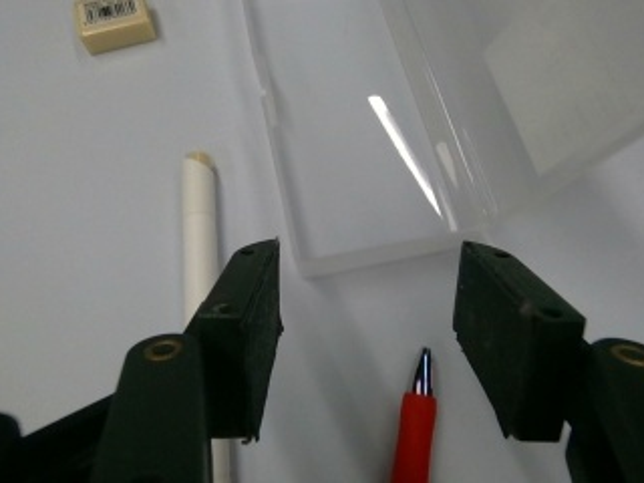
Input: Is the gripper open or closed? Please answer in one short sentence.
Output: The gripper is open.
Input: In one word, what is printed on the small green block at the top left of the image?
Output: Barcode (the block is beige, not green).
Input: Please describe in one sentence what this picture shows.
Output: A dark two-jawed gripper is positioned above a white surface holding a red pen with a metallic tip, a white stick-shaped object, a clear plastic container and a small beige block with a barcode.
Input: Depth estimate for the small beige eraser @ (115, 23), please.
Output: Approximately 0.201 m.
Input: Is the white stick-shaped pen @ (200, 226) less than 0.1 m out from the lens?
Output: No.
Input: depth of the red pen @ (417, 427)
Output: Approximately 0.140 m.
